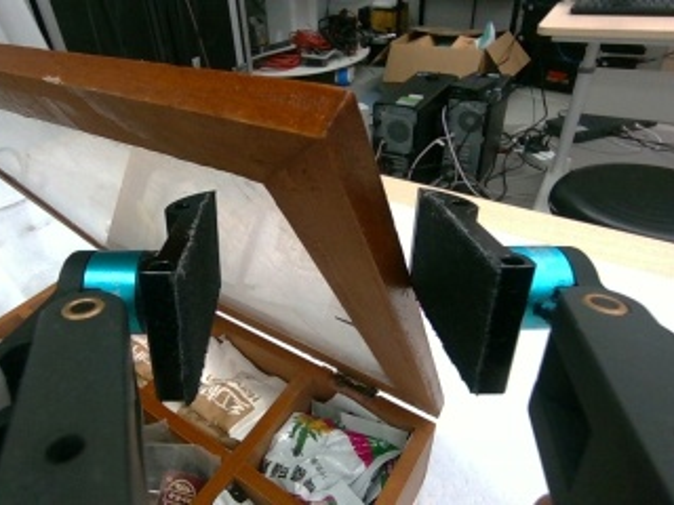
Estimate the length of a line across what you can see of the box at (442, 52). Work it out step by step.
Actual span ≈ 67.5 cm
Edge pixels: (389, 55), (521, 48)
Apparent span = √((521 − 389)² + (55 − 48)²) = 132 px
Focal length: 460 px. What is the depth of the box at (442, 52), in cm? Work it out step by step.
Depth = focal length × actual span / apparent span = 460 × 67.5 / 132 = 235.2 cm
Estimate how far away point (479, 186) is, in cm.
169.8
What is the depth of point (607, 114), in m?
1.472
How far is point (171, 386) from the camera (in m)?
0.088
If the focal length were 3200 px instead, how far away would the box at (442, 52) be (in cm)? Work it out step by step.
Depth = focal length × actual span / apparent span = 3200 × 67.5 / 132 = 1636.4 cm
